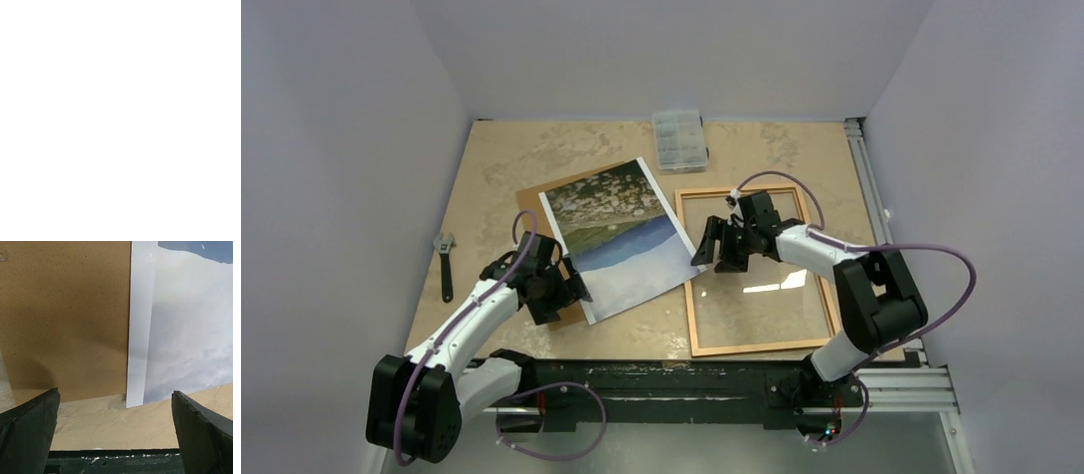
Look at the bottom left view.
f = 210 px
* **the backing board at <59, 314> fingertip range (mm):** 65
